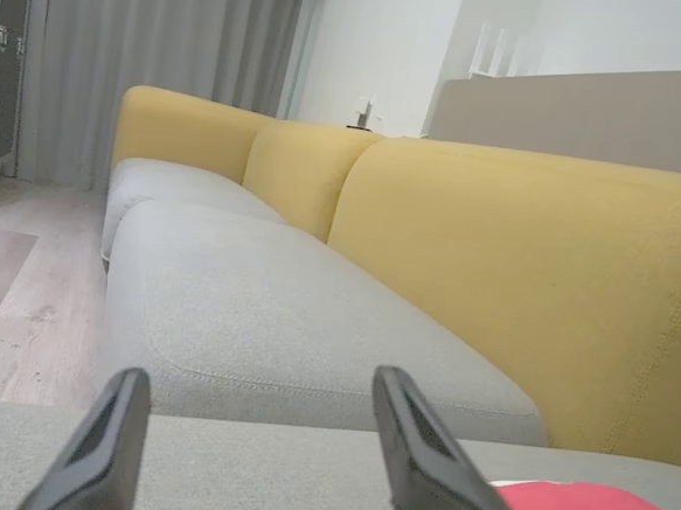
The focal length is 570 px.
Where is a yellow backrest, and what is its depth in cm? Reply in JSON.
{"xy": [638, 284], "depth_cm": 72.6}
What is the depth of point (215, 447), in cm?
39.4
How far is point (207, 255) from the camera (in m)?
1.006
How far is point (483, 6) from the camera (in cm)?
174.8
